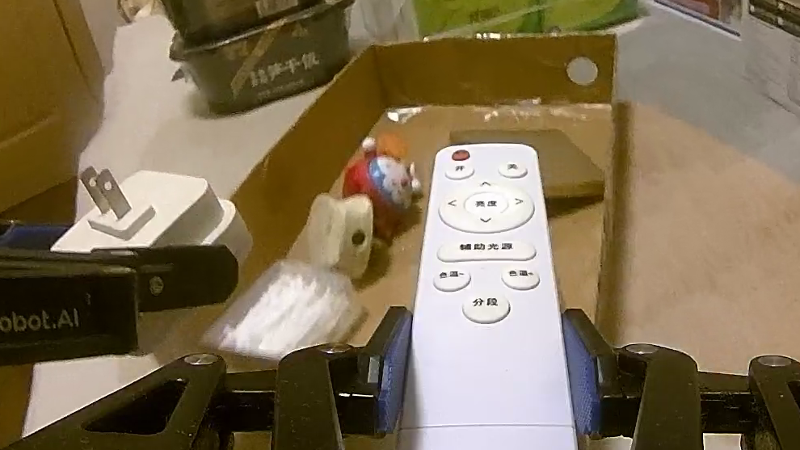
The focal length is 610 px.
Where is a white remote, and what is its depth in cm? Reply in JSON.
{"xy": [485, 408], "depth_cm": 11.5}
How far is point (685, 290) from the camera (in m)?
0.312
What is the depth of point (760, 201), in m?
0.363
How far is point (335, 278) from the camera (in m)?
0.316
